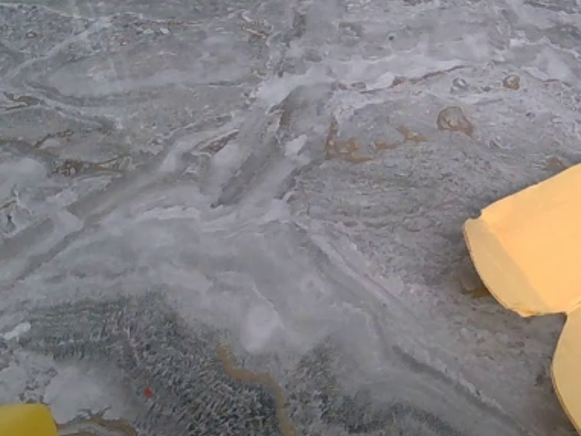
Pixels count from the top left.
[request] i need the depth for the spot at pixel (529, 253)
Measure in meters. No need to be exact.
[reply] 0.18
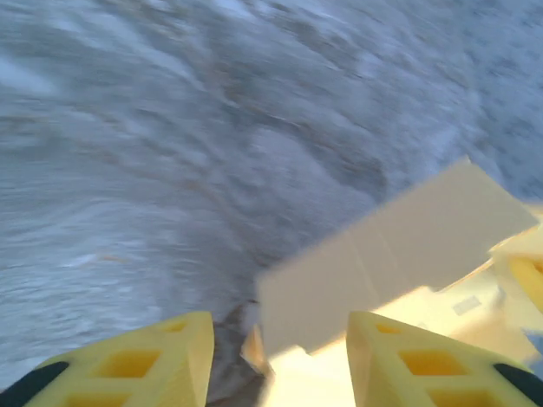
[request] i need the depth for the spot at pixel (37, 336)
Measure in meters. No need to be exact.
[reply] 0.14
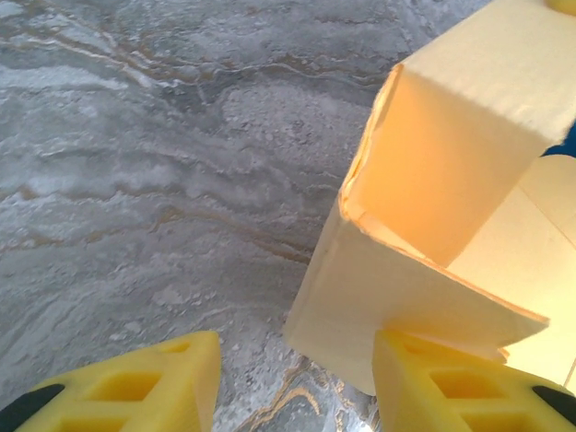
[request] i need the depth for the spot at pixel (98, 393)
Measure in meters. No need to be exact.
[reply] 0.06
